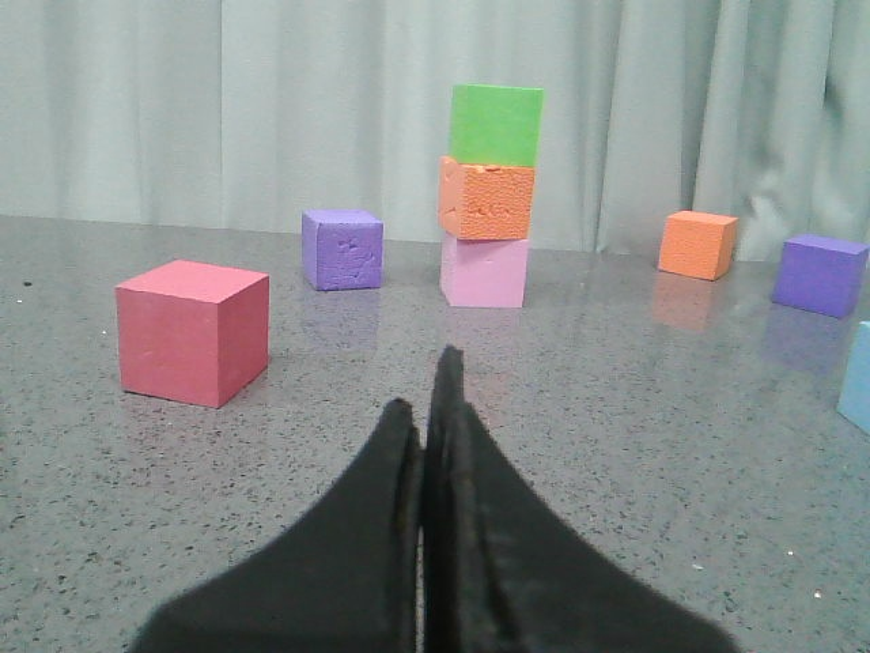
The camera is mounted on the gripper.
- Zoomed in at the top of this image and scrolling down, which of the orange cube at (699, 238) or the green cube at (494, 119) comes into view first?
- The green cube
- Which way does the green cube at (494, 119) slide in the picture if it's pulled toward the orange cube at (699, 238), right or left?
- Right
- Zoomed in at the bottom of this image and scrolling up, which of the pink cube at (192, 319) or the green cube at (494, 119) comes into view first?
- The pink cube
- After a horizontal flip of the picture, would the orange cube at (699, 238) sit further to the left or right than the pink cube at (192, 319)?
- Left
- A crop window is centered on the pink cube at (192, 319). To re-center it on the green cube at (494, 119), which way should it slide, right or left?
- Right
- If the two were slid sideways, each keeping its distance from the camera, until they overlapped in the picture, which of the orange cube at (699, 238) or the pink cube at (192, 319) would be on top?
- The pink cube
